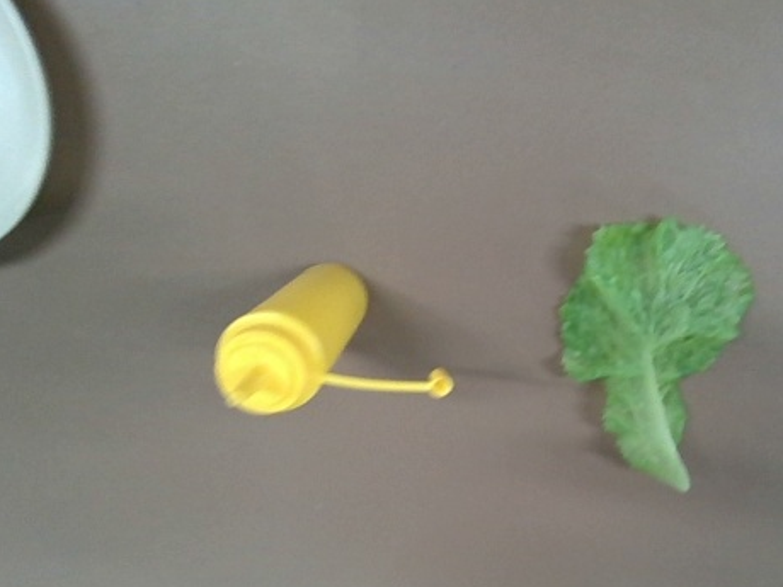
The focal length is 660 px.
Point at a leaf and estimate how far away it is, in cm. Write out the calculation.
Position in the image: (659, 300)
Endpoints: (612, 433), (683, 225)
Size in the image = √((683 − 612)² + (433 − 225)²) = 220 px
Actual size ≈ 13.9 cm
Distance from the camera = focal length × actual size / size in the image = 660 × 13.9 / 220 = 41.7 cm
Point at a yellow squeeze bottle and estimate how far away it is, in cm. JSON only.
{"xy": [276, 353], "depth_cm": 28.2}
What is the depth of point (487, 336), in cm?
43.4
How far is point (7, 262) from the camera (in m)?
0.42
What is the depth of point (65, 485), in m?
0.48
